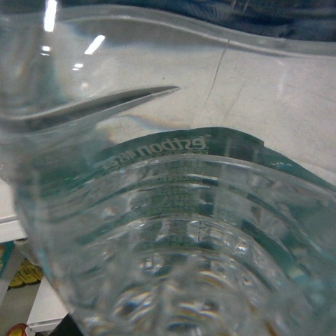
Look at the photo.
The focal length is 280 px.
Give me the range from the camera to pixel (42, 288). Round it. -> About 25 inches.
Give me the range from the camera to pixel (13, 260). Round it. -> About 26 inches.
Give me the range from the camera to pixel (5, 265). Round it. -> About 25 inches.
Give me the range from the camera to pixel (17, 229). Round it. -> About 16 inches.
